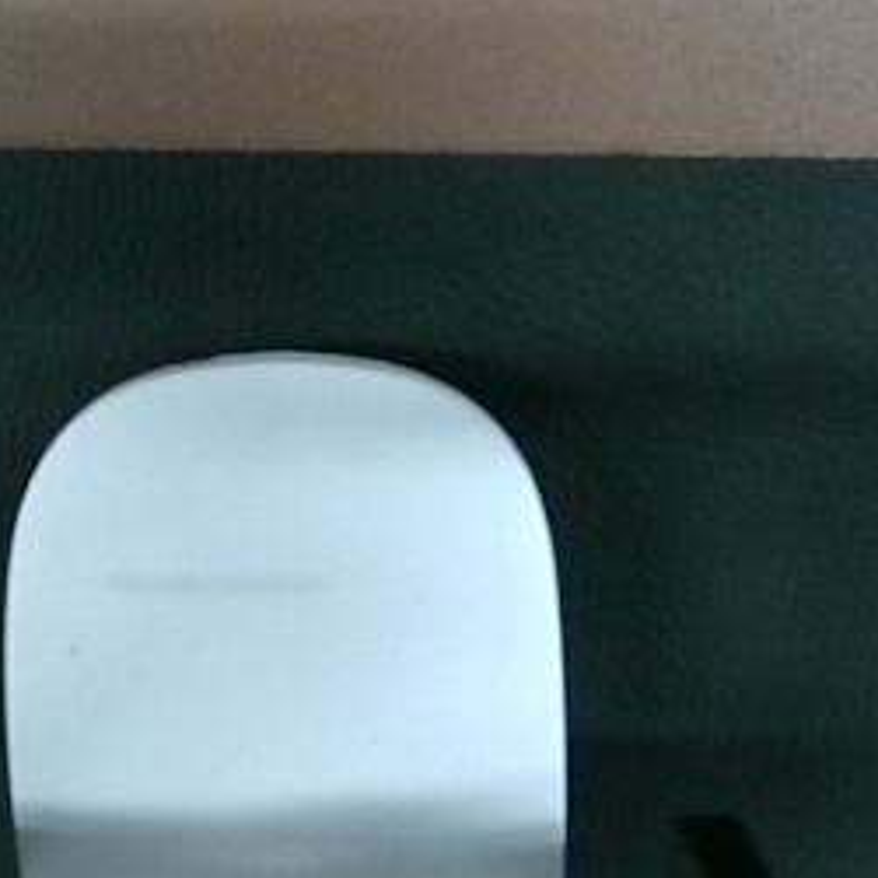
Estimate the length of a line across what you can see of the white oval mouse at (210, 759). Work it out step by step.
Actual span ≈ 6.2 cm
Edge pixels: (8, 759), (564, 759)
Span in the image = 564 - 8 = 556 px
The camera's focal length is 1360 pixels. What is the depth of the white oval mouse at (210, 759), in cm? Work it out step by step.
Depth = focal length * actual span / span in the image = 1360 * 6.2 / 556 = 15.2 cm
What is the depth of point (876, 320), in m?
0.141
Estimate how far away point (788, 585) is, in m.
0.150
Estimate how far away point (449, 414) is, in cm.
13.9
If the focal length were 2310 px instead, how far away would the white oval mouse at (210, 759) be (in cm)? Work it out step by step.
Depth = focal length * actual span / span in the image = 2310 * 6.2 / 556 = 25.8 cm
